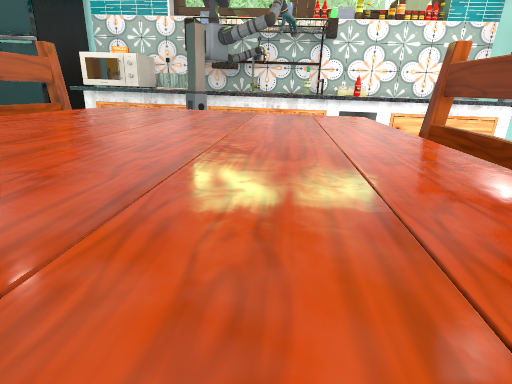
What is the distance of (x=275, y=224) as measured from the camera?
206mm

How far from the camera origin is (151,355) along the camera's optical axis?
103mm

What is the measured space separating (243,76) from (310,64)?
65.9cm

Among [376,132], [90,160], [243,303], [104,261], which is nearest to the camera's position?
[243,303]

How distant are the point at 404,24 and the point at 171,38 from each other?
218.1cm

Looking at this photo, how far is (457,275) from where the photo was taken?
155 mm

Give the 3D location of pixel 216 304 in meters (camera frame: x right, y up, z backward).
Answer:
(-0.017, -0.048, -0.128)

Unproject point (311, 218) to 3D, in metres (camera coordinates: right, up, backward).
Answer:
(0.040, -0.019, -0.218)

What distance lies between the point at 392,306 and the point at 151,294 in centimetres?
10.5

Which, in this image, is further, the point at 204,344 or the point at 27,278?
the point at 27,278

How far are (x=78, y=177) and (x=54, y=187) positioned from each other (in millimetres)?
32

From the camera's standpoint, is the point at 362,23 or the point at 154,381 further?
the point at 362,23

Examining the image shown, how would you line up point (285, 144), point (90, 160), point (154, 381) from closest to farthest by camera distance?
1. point (154, 381)
2. point (90, 160)
3. point (285, 144)

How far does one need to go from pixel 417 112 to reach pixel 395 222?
249.3 cm

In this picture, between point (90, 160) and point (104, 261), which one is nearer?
point (104, 261)

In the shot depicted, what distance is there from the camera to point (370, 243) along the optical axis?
0.606ft

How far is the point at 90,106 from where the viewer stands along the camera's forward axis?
2.54 meters

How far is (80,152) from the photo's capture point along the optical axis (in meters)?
0.40

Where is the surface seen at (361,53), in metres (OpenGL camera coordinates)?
(0.994, 1.305, -2.835)

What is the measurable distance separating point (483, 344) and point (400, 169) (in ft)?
0.94

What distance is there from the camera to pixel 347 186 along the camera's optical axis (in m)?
0.29

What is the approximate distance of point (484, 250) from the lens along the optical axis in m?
0.18

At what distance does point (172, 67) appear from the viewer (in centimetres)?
302.1
